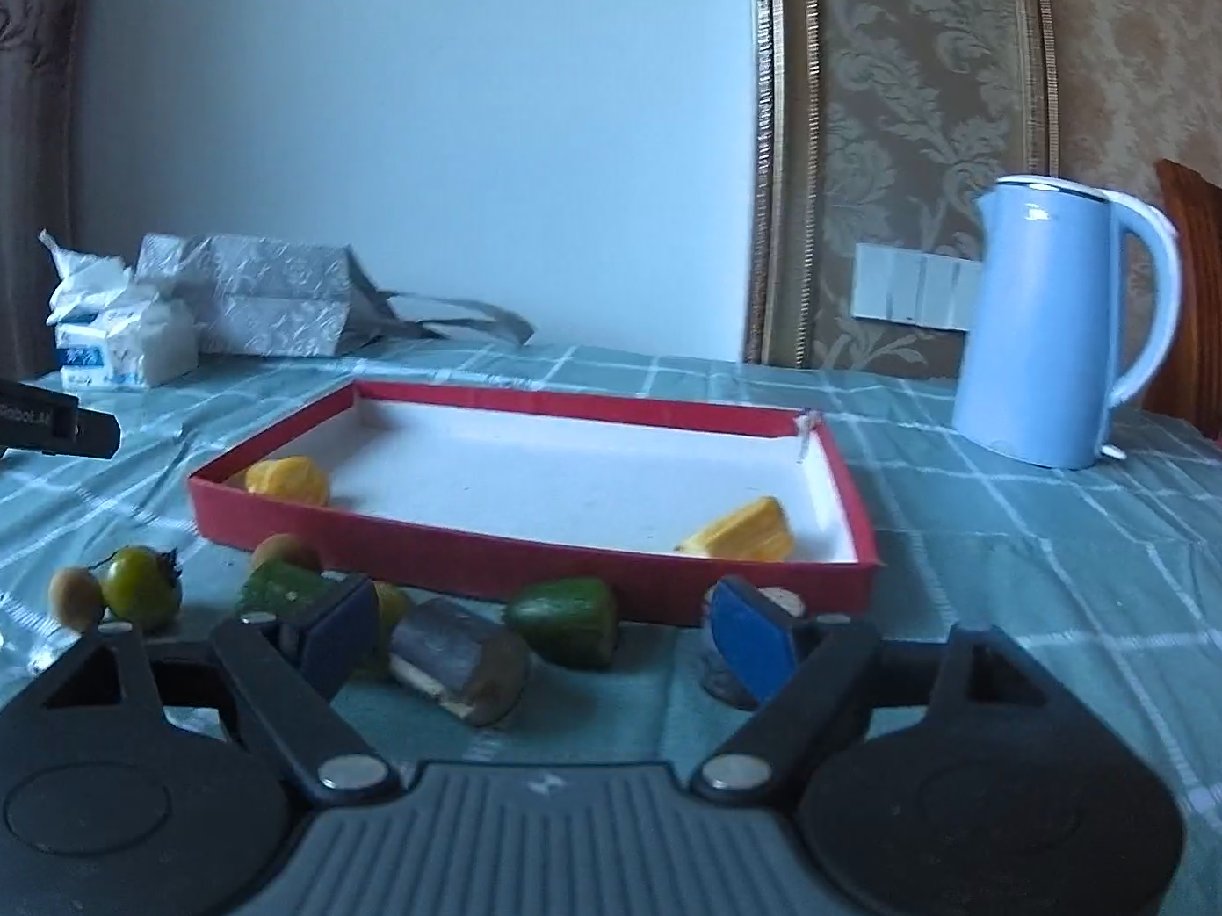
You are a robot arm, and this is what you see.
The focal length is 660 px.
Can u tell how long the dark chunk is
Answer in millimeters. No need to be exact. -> About 46 millimetres.
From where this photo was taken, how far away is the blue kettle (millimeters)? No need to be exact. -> About 403 millimetres.
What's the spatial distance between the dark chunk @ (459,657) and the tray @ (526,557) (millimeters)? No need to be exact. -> About 65 millimetres.
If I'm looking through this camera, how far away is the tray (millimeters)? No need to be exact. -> About 250 millimetres.
